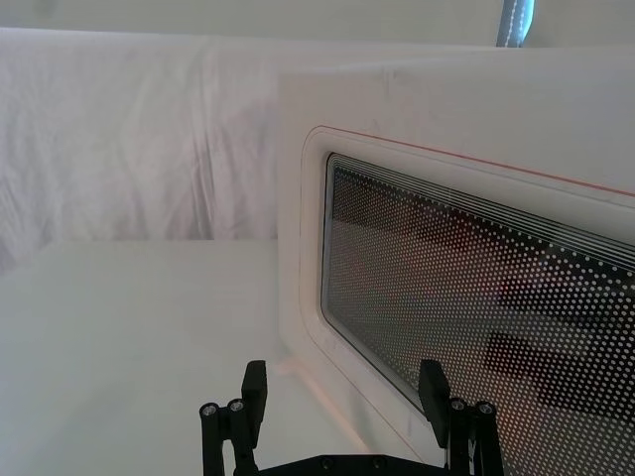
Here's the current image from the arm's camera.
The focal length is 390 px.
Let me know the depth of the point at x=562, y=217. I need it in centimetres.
approximately 13.9 cm
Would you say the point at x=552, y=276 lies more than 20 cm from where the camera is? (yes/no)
no
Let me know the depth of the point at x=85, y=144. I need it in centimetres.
approximately 62.0 cm
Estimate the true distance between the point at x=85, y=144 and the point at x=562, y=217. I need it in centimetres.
approximately 68.0 cm
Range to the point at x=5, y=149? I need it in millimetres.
approximately 609 mm
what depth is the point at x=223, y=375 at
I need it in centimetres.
approximately 34.8 cm
